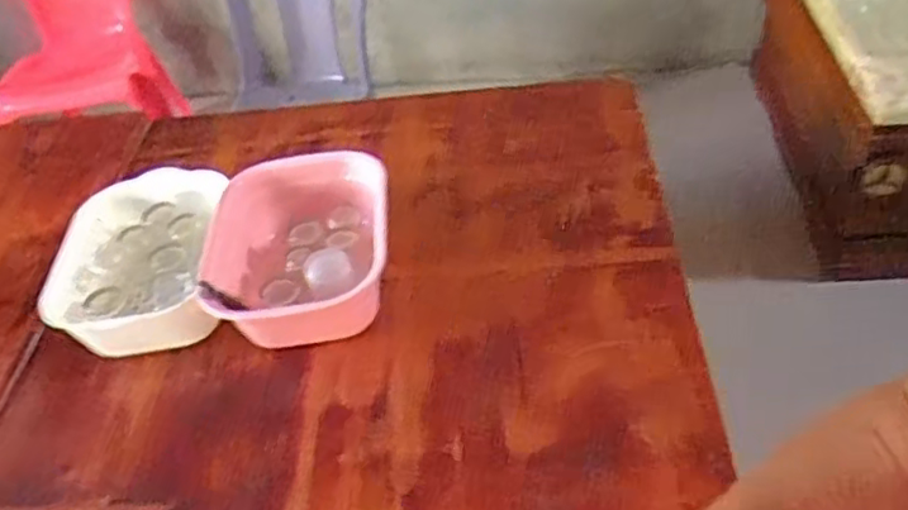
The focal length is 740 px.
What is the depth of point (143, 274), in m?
0.993
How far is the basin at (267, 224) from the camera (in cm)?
100.5
